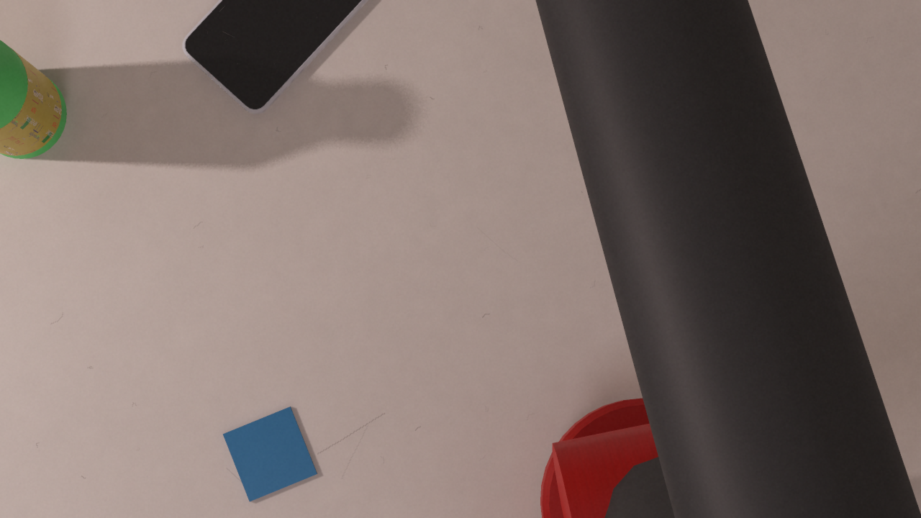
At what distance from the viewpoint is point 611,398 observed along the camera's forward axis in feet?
3.686

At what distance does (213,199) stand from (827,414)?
659 millimetres

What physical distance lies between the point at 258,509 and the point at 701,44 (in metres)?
0.604

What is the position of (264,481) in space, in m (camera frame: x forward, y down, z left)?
(1.116, 0.140, 0.123)

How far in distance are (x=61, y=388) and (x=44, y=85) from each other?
0.629ft

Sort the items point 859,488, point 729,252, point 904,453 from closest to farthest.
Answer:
point 859,488, point 729,252, point 904,453

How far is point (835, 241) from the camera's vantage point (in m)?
1.132

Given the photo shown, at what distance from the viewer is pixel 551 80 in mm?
1141

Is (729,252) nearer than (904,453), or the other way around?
(729,252)

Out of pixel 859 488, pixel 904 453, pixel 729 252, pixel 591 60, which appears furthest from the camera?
pixel 904 453

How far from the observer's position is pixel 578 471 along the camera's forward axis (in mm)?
980

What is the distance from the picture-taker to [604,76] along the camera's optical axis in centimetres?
60.7

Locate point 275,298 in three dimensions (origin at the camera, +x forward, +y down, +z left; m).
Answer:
(1.129, 0.025, 0.118)

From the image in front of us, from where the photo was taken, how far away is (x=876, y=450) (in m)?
0.540

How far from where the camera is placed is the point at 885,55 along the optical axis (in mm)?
1142

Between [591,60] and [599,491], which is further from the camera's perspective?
[599,491]

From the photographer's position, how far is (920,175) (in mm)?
1136

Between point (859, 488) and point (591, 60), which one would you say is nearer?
point (859, 488)

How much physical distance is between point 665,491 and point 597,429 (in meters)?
0.186

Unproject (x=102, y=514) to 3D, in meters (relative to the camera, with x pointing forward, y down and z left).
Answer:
(1.118, 0.161, 0.225)

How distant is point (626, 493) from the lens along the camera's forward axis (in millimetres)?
944

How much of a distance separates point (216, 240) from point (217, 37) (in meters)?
0.130

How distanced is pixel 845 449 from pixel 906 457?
612 mm
